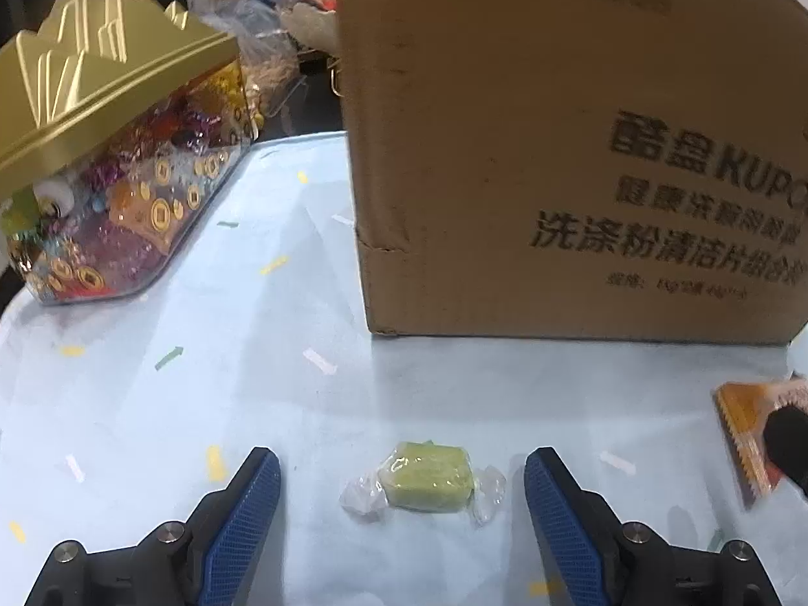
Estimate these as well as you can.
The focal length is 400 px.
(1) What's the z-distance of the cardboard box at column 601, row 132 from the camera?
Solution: ~8.0 cm
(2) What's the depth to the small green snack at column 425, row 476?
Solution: ~11.0 cm
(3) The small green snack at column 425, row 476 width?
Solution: ~2.8 cm
